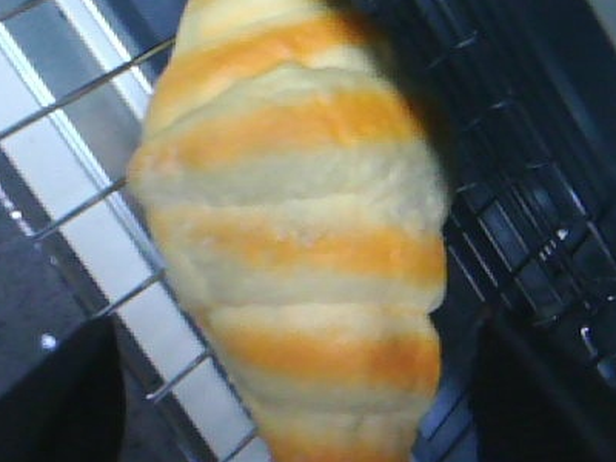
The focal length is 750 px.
Checking: how far is the spot at pixel (542, 20) from my camera right now? Measure in mm.
About 311 mm.

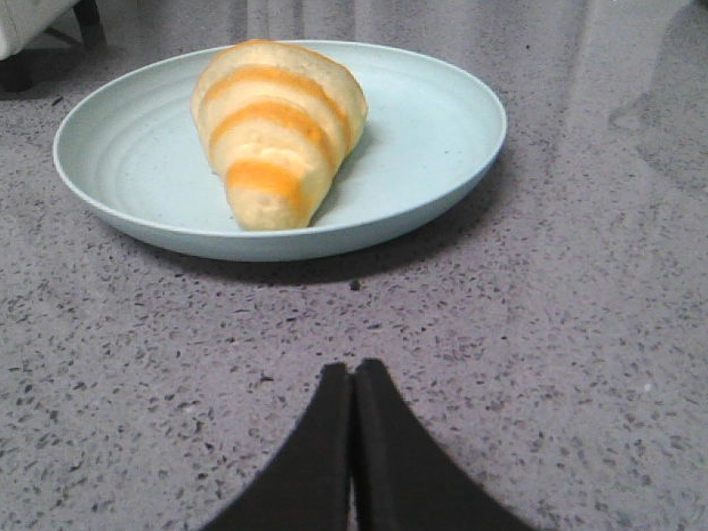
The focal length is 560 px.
Checking: how far is the spot at pixel (662, 373) from my camera right now? Measure in mm.
About 170 mm.

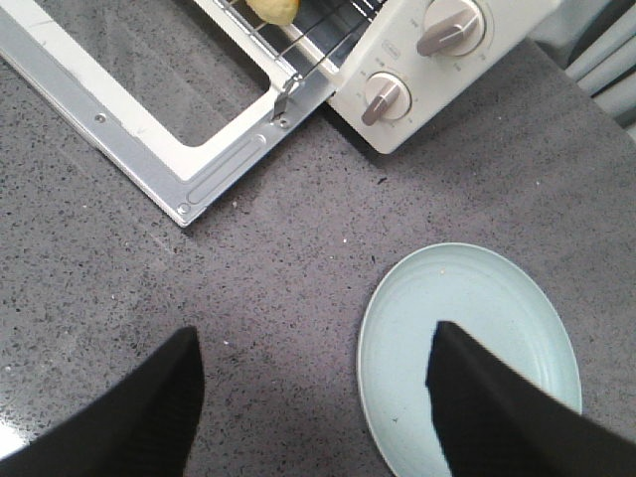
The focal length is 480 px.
Checking: how far is the spot at pixel (257, 56) from my camera right now? Measure in mm.
About 357 mm.

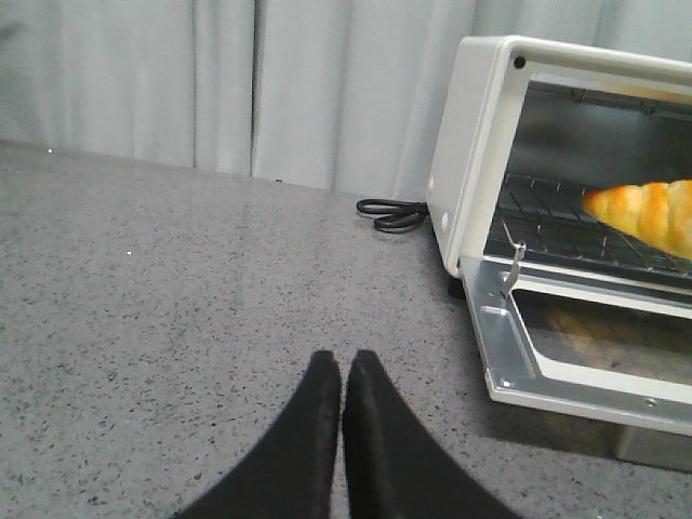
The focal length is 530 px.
Checking: how far is the spot at pixel (235, 161) from my camera right now? Measure in mm.
About 668 mm.

